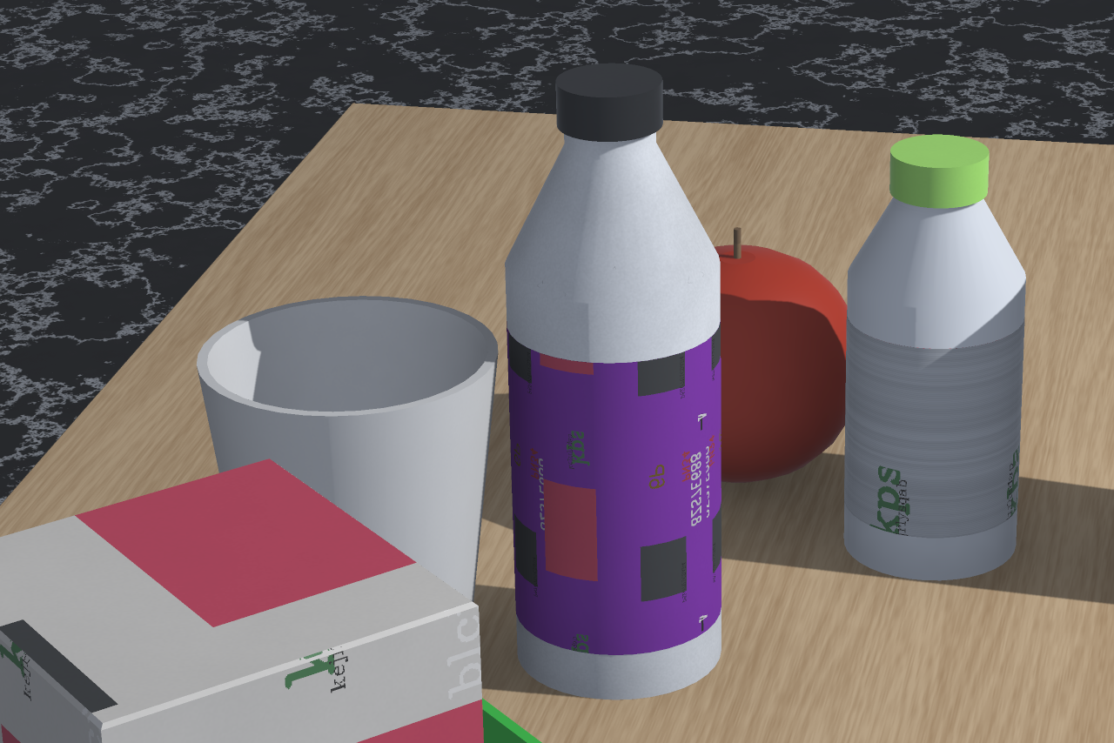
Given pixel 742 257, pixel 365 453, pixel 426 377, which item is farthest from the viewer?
pixel 742 257

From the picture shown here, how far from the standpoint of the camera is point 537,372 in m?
0.92

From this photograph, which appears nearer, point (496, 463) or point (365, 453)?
point (365, 453)

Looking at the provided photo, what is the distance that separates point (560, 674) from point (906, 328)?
0.492 feet

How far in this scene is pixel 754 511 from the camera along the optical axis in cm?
106.5

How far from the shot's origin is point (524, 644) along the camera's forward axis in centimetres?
96.6

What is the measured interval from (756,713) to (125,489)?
259 mm

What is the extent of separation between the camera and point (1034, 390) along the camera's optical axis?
1.15 meters

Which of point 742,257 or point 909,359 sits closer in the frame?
point 909,359

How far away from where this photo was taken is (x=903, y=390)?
993 millimetres

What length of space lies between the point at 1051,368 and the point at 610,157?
0.31 metres

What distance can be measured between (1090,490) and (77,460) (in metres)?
0.34

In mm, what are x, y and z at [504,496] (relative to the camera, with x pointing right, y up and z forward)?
(-18, -42, 1079)

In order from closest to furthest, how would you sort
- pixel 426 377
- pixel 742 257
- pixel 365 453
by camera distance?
pixel 365 453, pixel 426 377, pixel 742 257

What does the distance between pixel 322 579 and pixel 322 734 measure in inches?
1.29

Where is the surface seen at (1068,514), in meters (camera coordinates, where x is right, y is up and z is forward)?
(0.167, -0.047, 1.057)

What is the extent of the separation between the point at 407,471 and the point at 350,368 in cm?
7.6

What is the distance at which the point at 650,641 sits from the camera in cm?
94.6

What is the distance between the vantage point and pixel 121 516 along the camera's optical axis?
61.5 centimetres

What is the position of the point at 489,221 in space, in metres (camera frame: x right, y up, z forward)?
(-0.027, 0.061, 1.313)

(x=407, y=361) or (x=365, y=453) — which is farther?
(x=407, y=361)

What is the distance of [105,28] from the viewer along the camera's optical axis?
3.94 metres

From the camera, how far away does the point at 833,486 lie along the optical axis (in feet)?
3.54
